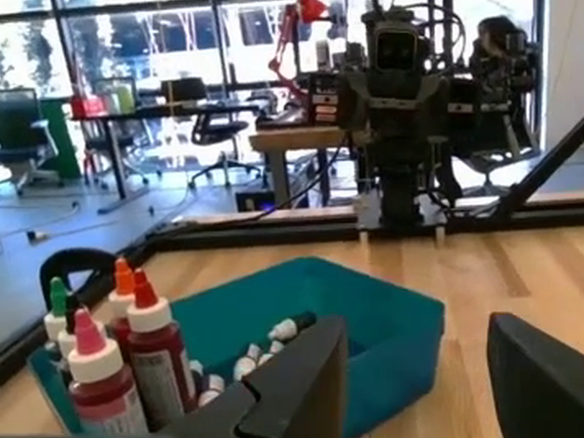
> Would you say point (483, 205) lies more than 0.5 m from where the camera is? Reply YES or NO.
YES
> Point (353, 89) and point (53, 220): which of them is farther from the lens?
point (53, 220)
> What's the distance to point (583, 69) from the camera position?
3.5 m
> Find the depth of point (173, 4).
4.3 m
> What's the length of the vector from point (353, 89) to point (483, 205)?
0.3 m
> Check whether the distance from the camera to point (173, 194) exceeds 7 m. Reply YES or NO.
NO
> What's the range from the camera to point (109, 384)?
0.3 m
